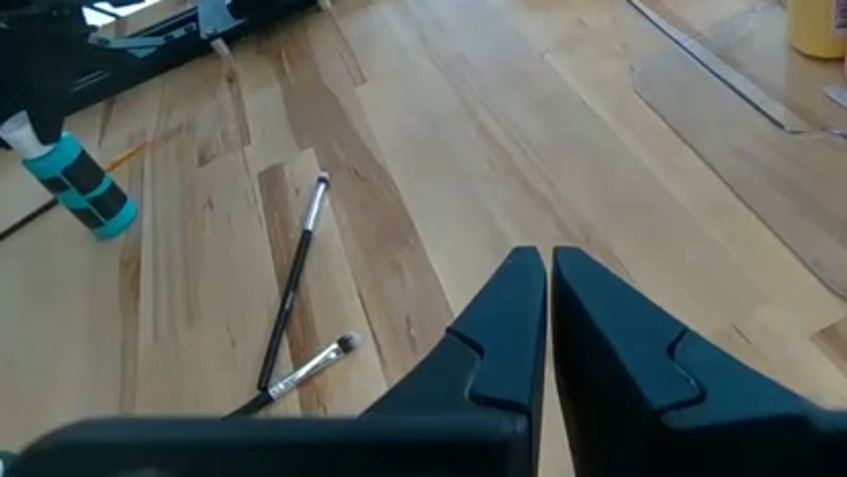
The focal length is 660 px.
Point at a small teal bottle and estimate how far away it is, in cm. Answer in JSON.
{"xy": [62, 166], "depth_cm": 42.7}
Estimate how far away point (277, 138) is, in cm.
50.2
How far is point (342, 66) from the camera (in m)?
0.551
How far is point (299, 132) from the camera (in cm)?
50.1
